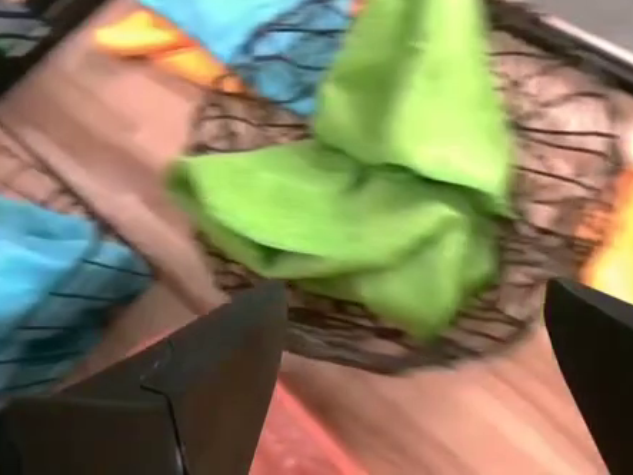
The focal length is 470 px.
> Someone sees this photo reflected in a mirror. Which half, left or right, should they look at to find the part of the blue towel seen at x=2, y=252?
right
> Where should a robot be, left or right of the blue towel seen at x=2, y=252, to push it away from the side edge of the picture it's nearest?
left
